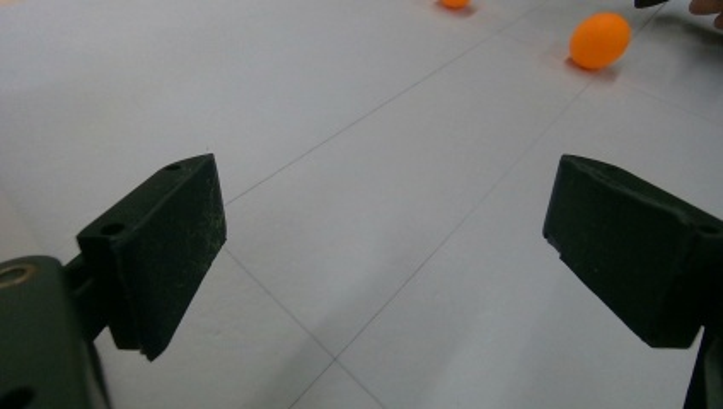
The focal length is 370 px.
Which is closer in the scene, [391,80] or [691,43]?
[391,80]

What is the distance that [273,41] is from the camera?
29.0cm

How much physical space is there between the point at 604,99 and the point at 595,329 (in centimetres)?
19.5

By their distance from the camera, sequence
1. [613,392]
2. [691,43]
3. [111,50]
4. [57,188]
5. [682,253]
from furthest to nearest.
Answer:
[691,43] → [111,50] → [57,188] → [613,392] → [682,253]

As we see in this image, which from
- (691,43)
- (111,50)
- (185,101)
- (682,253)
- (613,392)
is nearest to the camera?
(682,253)

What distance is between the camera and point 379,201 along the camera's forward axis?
0.194 m

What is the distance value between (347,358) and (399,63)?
0.222 m

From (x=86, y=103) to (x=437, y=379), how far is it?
0.822ft

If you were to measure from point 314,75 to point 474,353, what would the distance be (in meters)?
0.207

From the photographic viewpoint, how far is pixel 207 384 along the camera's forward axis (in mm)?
133

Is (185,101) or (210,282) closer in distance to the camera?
(210,282)

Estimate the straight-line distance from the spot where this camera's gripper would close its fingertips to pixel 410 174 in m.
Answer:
0.104

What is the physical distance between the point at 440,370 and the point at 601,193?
94mm

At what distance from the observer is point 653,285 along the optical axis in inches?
2.67

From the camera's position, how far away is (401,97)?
0.838 ft

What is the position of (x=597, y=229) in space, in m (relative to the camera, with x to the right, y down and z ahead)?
(0.052, 0.005, 0.081)

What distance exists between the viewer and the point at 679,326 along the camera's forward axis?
2.63 inches

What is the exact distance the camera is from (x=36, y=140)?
7.90 inches

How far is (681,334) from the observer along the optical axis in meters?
0.068

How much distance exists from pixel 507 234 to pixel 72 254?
0.202m

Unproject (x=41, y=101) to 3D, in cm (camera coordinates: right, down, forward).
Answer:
(-19.3, -6.3, 22.2)

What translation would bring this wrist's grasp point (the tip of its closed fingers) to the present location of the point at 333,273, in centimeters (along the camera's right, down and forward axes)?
(-1.7, 3.5, 5.8)

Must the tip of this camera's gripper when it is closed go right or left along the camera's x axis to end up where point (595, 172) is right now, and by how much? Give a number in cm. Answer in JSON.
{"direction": "right", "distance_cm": 4.8}

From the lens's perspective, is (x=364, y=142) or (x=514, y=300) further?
(x=364, y=142)

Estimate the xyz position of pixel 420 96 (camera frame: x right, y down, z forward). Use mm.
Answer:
(41, -76, 258)

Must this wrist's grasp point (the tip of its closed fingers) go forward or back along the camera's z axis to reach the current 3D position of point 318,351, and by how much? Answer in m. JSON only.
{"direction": "forward", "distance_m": 0.036}

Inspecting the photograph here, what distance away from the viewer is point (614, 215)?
7.6 cm
